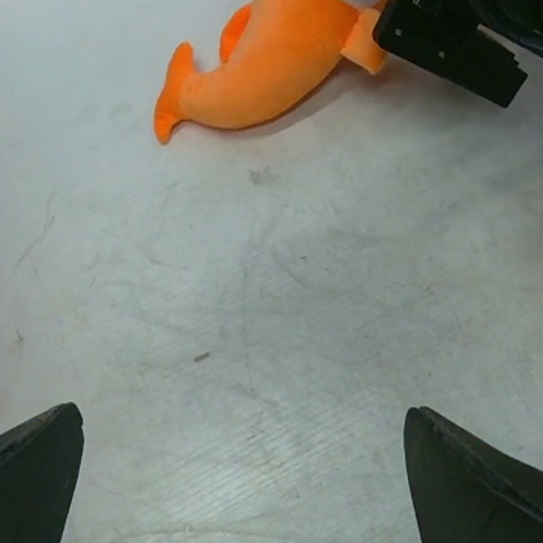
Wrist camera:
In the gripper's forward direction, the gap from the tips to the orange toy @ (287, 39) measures 30.1 centimetres.
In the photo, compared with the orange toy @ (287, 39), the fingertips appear lower.
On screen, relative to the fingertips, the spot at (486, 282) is higher.
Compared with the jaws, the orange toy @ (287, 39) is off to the right.
